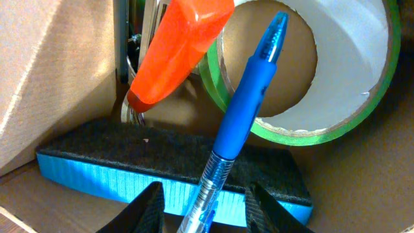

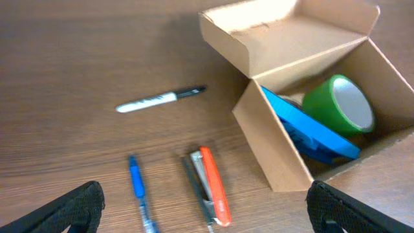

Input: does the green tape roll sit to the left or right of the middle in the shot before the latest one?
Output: Right
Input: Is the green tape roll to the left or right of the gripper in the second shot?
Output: Right
